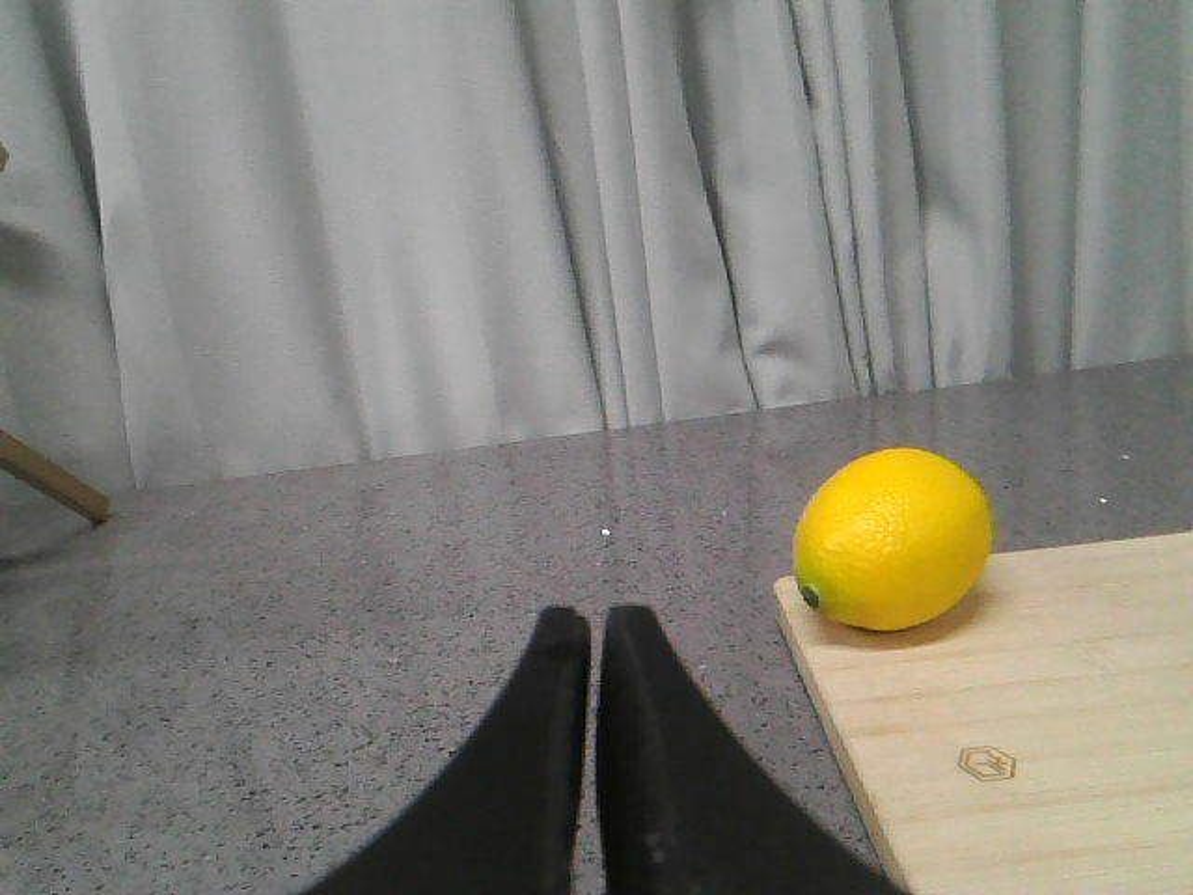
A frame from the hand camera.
the yellow lemon @ x=891, y=541 observed depth - 34.3 centimetres
the yellow lemon @ x=891, y=541 grasp width - 7.6 centimetres
